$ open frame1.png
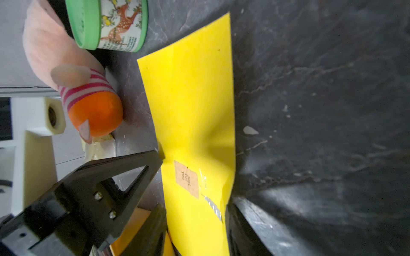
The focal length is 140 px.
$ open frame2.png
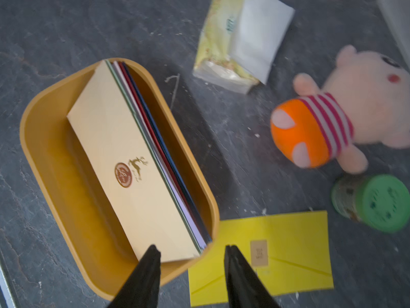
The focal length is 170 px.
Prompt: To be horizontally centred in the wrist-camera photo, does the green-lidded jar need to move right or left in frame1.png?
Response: right

